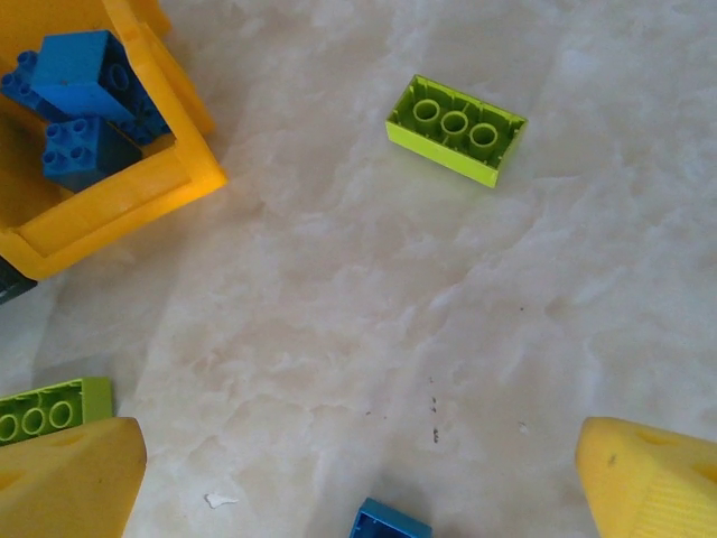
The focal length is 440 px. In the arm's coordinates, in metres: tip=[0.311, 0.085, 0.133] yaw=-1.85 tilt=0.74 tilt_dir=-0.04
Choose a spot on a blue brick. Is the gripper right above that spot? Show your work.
Blue brick: at (85, 75)
Going straight down, the gripper lands at: (414, 414)
Gap right in the image ≈ -0.149 m
Gap up in the image ≈ 0.160 m
Image right, in the arm's axes = (cos(yaw), sin(yaw)) = (cos(-1.85), sin(-1.85)) = (-0.276, -0.961)
Image up, in the arm's axes = (-sin(yaw), cos(yaw)) = (0.961, -0.276)
Move = gap right × image right + gap up × image up = -0.149 × (-0.276, -0.961) + 0.160 × (0.961, -0.276) = (0.195, 0.099) m
Target = tip + move = (0.311, 0.085) + (0.195, 0.099) = (0.506, 0.184) m
Length of the move = √(0.195² + 0.099²) = 0.219 m
Lined up (within 0.02 m)? 0.219 ≥ 0.02, so no
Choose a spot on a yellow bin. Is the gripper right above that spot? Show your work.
Yellow bin: at (53, 226)
Going straight down, the gripper lands at: (414, 414)
Gap right in the image ≈ -0.176 m
Gap up in the image ≈ 0.092 m
Image right, in the arm's axes = (cos(yaw), sin(yaw)) = (cos(-1.85), sin(-1.85)) = (-0.276, -0.961)
Image up, in the arm's axes = (-sin(yaw), cos(yaw)) = (0.961, -0.276)
Move = gap right × image right + gap up × image up = -0.176 × (-0.276, -0.961) + 0.092 × (0.961, -0.276) = (0.137, 0.144) m
Target = tip + move = (0.311, 0.085) + (0.137, 0.144) = (0.448, 0.229) m
Length of the move = √(0.137² + 0.144²) = 0.199 m
Lined up (within 0.02 m)? 0.199 ≥ 0.02, so no
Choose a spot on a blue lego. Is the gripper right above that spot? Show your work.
Blue lego: at (85, 150)
Going straight down, the gripper lands at: (414, 414)
Gap right in the image ≈ -0.163 m
Gap up in the image ≈ 0.133 m
Image right, in the arm's axes = (cos(yaw), sin(yaw)) = (cos(-1.85), sin(-1.85)) = (-0.276, -0.961)
Image up, in the arm's axes = (-sin(yaw), cos(yaw)) = (0.961, -0.276)
Move = gap right × image right + gap up × image up = -0.163 × (-0.276, -0.961) + 0.133 × (0.961, -0.276) = (0.173, 0.120) m
Target = tip + move = (0.311, 0.085) + (0.173, 0.120) = (0.484, 0.205) m
Length of the move = √(0.173² + 0.120²) = 0.211 m
Lined up (within 0.02 m)? 0.211 ≥ 0.02, so no
